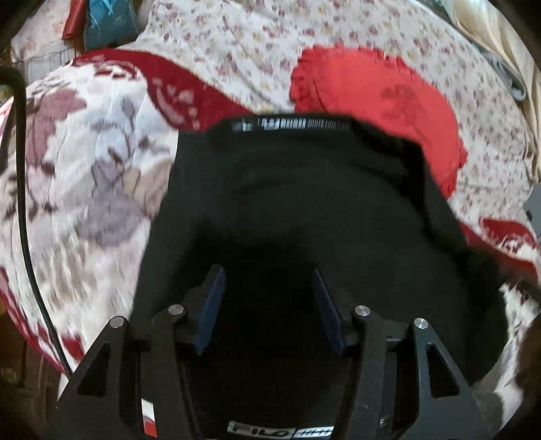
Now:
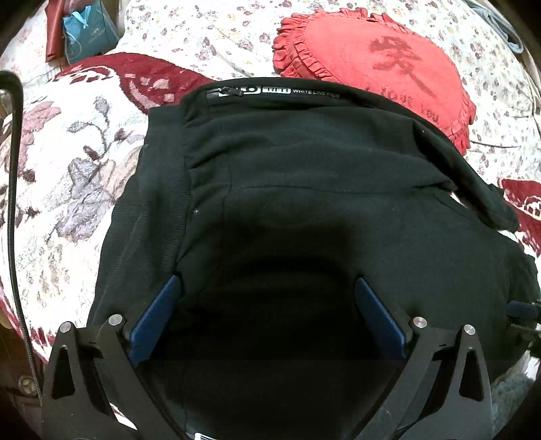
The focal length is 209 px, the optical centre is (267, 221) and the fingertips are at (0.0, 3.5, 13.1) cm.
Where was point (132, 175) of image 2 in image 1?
[166, 192]
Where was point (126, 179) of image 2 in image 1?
[159, 195]
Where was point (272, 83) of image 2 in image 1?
[290, 116]
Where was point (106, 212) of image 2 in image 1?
[139, 223]
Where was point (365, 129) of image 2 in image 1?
[364, 165]
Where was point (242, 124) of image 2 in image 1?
[263, 154]
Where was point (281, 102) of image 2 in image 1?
[296, 136]
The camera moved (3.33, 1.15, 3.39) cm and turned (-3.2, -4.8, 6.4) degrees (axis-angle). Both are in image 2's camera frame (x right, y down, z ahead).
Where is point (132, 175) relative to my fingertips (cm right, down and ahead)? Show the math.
In image 1: (166, 192)
Lens distortion: too large to triangulate
Estimated depth ≈ 14.2 cm
Right of the camera ≈ -11.1 cm
Down from the camera ≈ -3.7 cm
From the fingertips = (right, down, depth) − fingertips = (-11.1, -3.7, 14.2) − (0.0, 3.5, 13.1) = (-11.1, -7.2, 1.1) cm
Would closing now pinch that exact spot? no
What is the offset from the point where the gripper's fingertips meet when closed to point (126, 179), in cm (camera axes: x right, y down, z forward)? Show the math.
In image 1: (159, 195)
Lens distortion: too large to triangulate
Estimated depth ≈ 15.8 cm
Right of the camera ≈ -13.0 cm
Down from the camera ≈ -3.9 cm
From the fingertips = (right, down, depth) − fingertips = (-13.0, -3.9, 15.8) − (0.0, 3.5, 13.1) = (-13.0, -7.4, 2.7) cm
Would closing now pinch that exact spot? no
